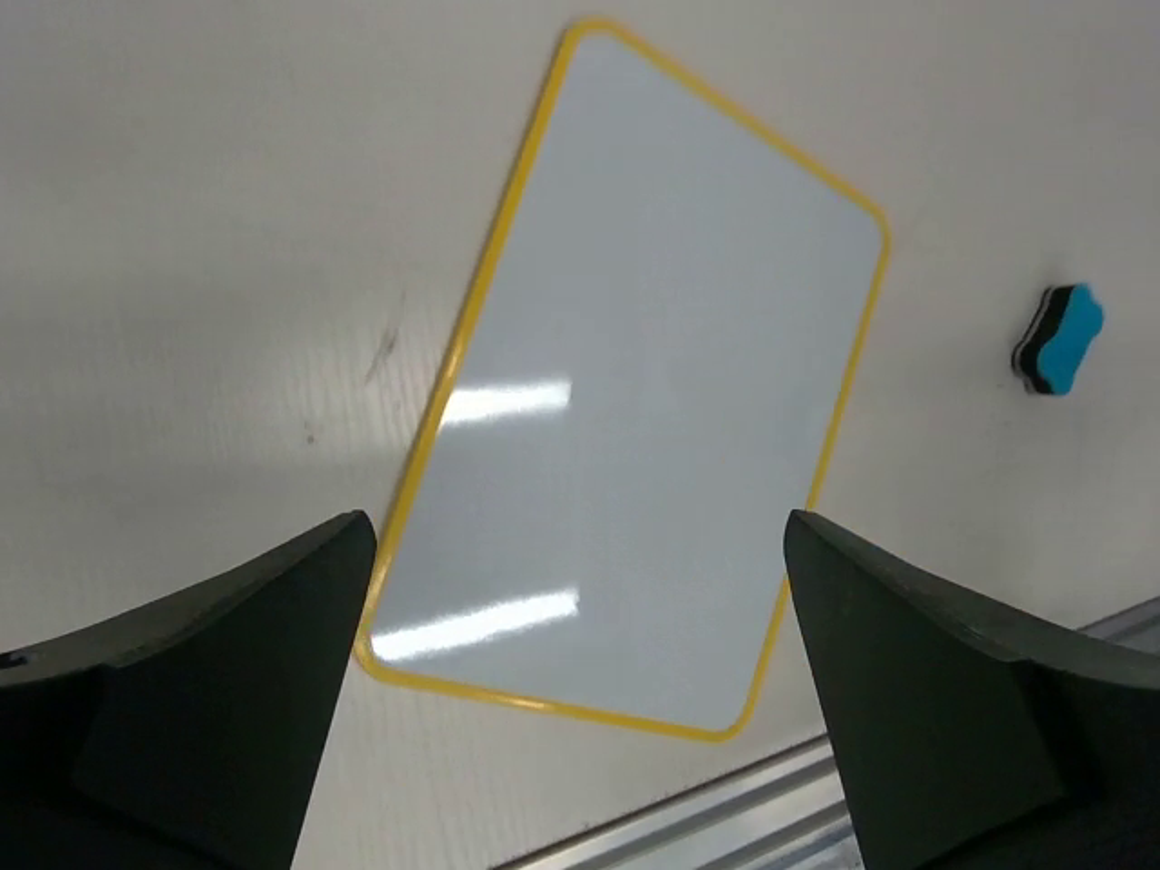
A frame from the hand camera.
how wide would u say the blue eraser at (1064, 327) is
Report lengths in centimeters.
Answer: 3.9 cm
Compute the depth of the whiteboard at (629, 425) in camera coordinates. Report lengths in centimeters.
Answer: 33.0 cm
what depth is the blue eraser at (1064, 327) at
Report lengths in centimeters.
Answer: 44.7 cm
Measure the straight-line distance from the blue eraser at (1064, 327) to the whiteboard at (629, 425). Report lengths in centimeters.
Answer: 31.4 cm
